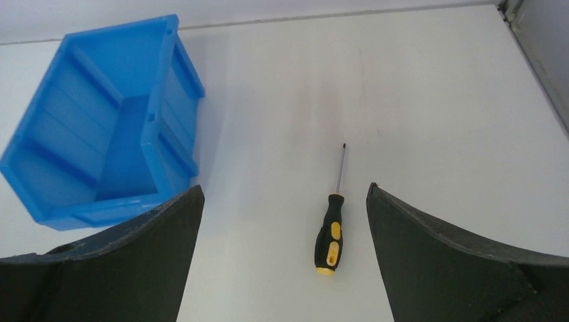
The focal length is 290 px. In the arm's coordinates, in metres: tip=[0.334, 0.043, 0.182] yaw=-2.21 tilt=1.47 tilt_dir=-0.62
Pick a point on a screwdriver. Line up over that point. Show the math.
Screwdriver: at (329, 239)
Where the gripper would land: (310, 268)
Gap right in the image ≈ 0.021 m
Gap up in the image ≈ 0.022 m
Image right, in the arm's axes = (cos(yaw), sin(yaw)) = (cos(-2.21), sin(-2.21)) = (-0.597, -0.803)
Image up, in the arm's axes = (-sin(yaw), cos(yaw)) = (0.803, -0.597)
Move = gap right × image right + gap up × image up = 0.021 × (-0.597, -0.803) + 0.022 × (0.803, -0.597) = (0.005, -0.030) m
Target = tip + move = (0.334, 0.043) + (0.005, -0.030) = (0.339, 0.013) m
Distance to move = √(0.005² + (-0.030)²) = 0.030 m
Lined up before moving (within 0.02 m)? 0.030 ≥ 0.02, so no
